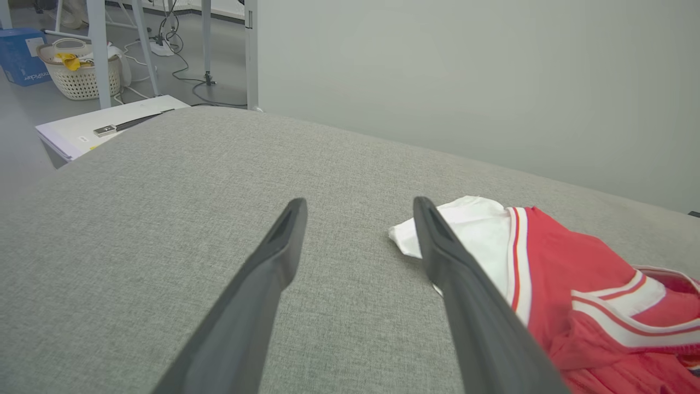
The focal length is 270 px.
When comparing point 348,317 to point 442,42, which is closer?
point 348,317

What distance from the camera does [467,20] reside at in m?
0.462

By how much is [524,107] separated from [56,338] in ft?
2.244

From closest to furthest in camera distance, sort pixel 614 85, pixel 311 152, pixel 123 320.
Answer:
pixel 123 320, pixel 311 152, pixel 614 85

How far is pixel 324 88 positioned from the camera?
1.902 ft

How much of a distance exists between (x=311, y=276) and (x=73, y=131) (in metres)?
0.677

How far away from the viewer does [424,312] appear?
0.593 ft

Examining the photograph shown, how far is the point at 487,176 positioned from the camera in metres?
0.353

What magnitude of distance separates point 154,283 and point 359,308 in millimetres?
131

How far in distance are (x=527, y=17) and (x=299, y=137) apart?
443 mm

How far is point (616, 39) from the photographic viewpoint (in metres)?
0.429

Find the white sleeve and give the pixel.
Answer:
[464, 230]

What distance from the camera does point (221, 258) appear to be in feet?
0.610

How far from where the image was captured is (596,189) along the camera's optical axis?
0.586 m

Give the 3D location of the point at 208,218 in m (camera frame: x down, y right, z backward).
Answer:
(0.024, -0.112, -0.211)

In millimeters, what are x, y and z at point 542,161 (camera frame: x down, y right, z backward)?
(-59, 428, -579)

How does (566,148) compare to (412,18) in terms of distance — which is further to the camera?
(566,148)

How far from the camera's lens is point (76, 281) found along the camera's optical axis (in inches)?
6.12

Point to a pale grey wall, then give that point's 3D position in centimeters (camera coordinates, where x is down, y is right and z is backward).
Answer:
(464,82), at (-20.8, 22.7, -51.9)
